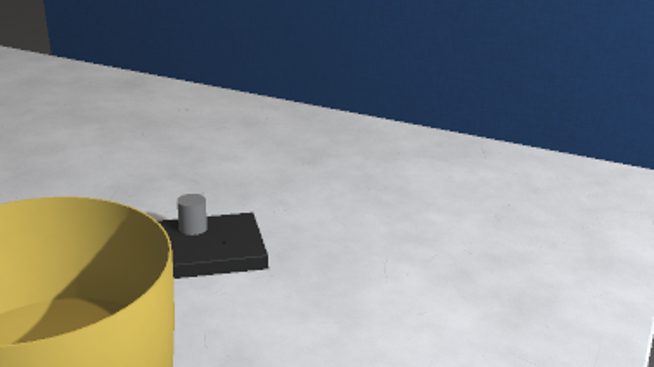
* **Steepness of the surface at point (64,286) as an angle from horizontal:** 84 deg
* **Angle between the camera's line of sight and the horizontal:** 26 deg
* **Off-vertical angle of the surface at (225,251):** 88 deg
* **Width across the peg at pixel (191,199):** 2 cm
